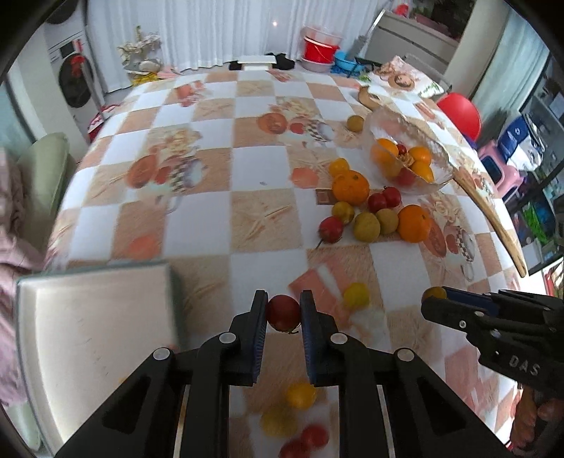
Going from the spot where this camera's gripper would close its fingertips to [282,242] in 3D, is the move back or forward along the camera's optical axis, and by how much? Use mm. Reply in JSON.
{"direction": "forward", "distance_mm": 55}

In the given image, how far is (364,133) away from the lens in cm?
21.1

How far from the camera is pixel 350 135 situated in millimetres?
266

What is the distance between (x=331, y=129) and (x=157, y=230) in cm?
24.8

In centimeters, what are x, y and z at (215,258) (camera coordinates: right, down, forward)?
(-5.6, 1.5, 17.3)

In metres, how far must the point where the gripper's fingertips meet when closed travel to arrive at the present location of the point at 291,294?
0.04

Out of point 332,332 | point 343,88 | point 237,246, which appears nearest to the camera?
point 332,332

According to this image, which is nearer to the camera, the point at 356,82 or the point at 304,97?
the point at 304,97

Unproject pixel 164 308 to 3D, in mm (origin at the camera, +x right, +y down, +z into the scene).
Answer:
(-89, 50, 138)

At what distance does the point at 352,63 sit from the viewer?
147.4cm

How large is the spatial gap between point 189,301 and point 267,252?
0.08 metres

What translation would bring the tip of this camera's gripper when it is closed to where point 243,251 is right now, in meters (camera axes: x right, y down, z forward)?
(-0.033, -0.026, 0.048)

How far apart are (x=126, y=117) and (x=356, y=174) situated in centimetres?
35.9

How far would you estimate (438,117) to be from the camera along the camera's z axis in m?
0.35

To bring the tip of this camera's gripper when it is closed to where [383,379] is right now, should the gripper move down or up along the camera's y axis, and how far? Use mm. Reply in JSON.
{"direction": "down", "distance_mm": 17}

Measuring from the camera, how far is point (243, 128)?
247 millimetres

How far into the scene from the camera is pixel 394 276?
18.3 cm

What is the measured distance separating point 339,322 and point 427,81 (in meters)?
1.22

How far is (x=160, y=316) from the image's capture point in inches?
5.51

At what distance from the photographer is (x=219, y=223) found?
0.613 feet

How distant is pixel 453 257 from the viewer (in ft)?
0.65

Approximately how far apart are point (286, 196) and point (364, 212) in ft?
0.24

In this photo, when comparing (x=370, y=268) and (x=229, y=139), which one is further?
(x=229, y=139)

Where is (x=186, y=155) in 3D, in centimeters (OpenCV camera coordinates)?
(-11.3, -9.8, 21.9)

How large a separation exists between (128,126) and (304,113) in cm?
27.0

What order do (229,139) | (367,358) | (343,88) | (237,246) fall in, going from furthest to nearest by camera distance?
(343,88), (229,139), (237,246), (367,358)

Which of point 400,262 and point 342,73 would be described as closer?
point 400,262
